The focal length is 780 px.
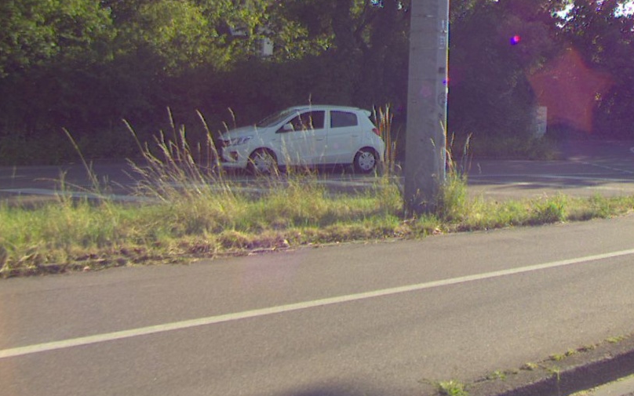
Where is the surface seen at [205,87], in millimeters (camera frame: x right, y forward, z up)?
(-3040, 21603, 2954)

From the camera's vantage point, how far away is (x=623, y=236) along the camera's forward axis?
843 centimetres

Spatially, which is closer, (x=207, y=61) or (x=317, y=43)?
(x=207, y=61)

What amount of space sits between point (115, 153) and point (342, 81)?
6756 millimetres

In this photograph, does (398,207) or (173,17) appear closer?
(398,207)

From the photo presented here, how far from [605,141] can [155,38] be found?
17.9 metres

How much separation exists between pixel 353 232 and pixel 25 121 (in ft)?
41.9

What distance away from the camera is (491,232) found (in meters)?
8.58

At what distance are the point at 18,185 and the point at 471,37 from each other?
47.2 feet

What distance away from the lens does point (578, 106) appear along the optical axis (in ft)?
105

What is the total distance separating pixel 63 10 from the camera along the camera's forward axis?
68.0 feet

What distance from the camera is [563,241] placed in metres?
7.97

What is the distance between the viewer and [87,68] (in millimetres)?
19878

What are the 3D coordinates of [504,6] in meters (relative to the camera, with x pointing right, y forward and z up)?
(6.87, 27.54, 6.70)

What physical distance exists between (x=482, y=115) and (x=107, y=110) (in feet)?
38.8

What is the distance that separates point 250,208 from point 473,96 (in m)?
17.5

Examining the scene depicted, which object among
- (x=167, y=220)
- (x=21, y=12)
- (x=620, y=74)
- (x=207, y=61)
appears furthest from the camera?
(x=620, y=74)

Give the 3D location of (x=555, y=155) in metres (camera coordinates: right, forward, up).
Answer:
(7.32, 23.36, 1.24)

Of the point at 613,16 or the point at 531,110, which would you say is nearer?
the point at 531,110

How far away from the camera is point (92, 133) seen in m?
20.0

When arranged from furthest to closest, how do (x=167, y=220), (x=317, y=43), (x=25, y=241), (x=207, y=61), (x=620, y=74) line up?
(x=620, y=74) > (x=317, y=43) > (x=207, y=61) > (x=167, y=220) > (x=25, y=241)

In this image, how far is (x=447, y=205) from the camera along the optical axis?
30.0 ft

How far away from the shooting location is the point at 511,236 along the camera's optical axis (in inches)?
328
